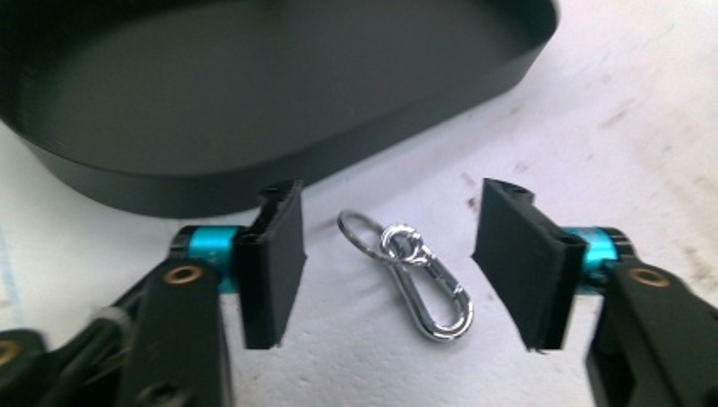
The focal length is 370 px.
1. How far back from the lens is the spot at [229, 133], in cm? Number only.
16.7
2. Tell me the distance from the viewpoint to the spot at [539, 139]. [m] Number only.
0.203
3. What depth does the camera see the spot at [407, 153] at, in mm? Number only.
180
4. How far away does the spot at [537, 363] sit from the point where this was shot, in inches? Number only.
5.5
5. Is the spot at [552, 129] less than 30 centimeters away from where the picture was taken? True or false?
True.
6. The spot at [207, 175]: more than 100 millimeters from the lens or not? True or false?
True.
